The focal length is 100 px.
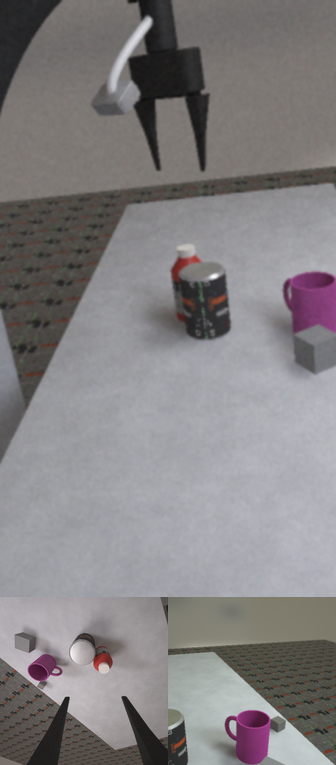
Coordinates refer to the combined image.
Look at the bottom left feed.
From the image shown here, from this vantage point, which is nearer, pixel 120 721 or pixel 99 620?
pixel 99 620

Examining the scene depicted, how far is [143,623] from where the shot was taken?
315 millimetres

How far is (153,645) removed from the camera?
0.349 m

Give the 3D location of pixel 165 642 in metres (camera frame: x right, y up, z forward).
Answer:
(0.291, 0.136, 0.339)

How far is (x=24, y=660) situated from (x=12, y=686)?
1.554 m

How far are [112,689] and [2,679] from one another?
5.893 feet

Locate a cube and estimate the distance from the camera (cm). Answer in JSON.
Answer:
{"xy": [25, 642], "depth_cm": 33.8}

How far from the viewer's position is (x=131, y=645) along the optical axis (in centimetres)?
35.6

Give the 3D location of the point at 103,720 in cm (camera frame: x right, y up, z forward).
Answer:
(12.4, -24.9, 61.5)

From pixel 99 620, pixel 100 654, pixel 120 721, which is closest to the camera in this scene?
pixel 100 654

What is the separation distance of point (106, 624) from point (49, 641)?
0.681ft

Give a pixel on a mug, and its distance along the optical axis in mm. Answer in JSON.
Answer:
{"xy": [40, 671], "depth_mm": 407}

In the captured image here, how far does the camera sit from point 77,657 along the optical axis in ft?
0.927

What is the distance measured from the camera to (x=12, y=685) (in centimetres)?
166.6

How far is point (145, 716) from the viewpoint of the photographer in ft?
1.844

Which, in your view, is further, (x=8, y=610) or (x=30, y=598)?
(x=8, y=610)

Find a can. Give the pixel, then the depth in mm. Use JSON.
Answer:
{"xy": [82, 649], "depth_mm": 269}

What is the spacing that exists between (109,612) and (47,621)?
0.203 meters

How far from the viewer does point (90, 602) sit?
299 millimetres

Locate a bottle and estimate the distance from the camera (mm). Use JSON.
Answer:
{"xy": [102, 660], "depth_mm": 286}

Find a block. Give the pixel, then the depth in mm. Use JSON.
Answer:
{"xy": [41, 684], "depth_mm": 455}

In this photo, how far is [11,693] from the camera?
1.760 meters
